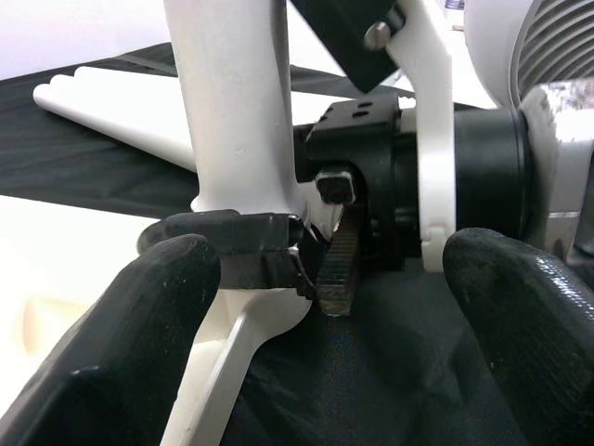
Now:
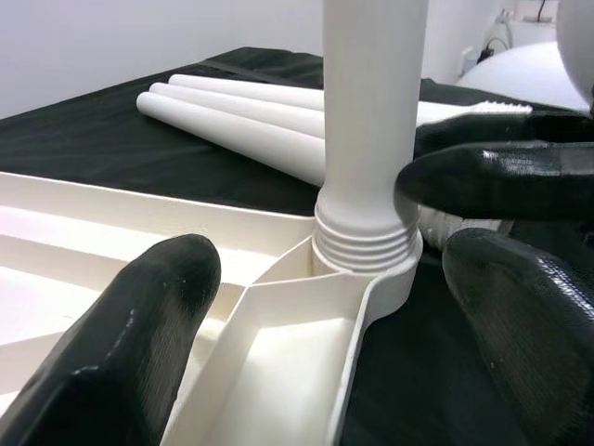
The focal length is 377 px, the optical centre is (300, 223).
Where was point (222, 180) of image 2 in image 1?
[122, 179]
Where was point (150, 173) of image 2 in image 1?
[42, 171]
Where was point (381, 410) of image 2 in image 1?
[259, 417]
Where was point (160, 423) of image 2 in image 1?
on the gripper
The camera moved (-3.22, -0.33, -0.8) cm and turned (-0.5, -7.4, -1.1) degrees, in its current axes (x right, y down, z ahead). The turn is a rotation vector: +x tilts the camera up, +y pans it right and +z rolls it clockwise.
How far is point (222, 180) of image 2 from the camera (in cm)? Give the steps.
Same point in image 1: (122, 179)
Lens distortion: small
Without the rotation = (122, 179) rotated by (0.5, 7.4, 1.1) degrees = (179, 175)
Shift in x = 179 - 222 = -43 px
Pixels from centre = 179 - 300 = -121 px
Depth = (focal length * move right - pixels from centre * move ahead) / shift = (377 * (-3.22) - (-121) * (-0.8)) / (-43) = (-1213.94 - 96.8) / (-43) = -1310.74 / (-43) = 30.5 cm
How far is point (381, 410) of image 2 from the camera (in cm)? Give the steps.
Same point in image 1: (259, 417)
Lens distortion: small
Without the rotation = (259, 417) rotated by (0.5, 7.4, 1.1) degrees = (304, 411)
Shift in x = 304 - 381 = -77 px
Pixels from centre = 304 - 300 = 4 px
Depth = (focal length * move right - pixels from centre * move ahead) / shift = (377 * (-3.22) - 4 * (-0.8)) / (-77) = (-1213.94 - (-3.2)) / (-77) = -1210.74 / (-77) = 15.7 cm
